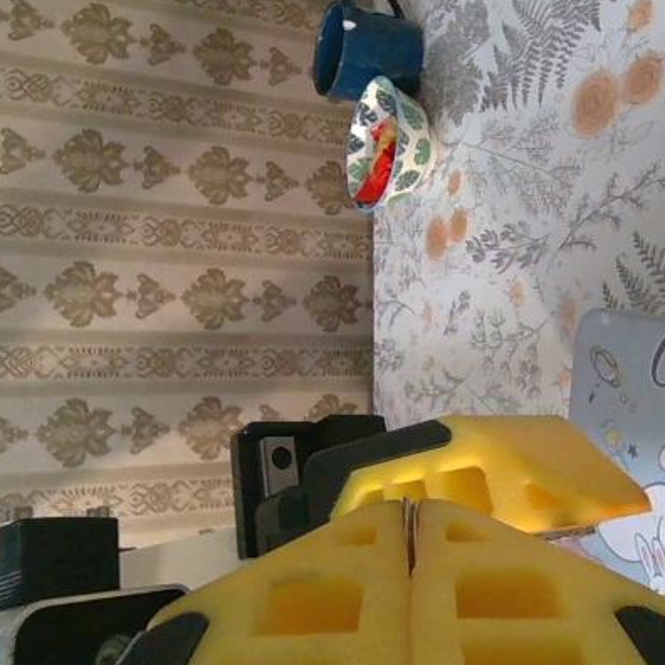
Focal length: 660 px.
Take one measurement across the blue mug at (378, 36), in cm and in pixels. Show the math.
True size ~ 10.5 cm
Opposite edges: (318, 36), (422, 36)
Size in pixels = 422 - 318 = 104 px
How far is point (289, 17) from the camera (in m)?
0.799
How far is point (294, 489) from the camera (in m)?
0.161
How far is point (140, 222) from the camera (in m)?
0.703
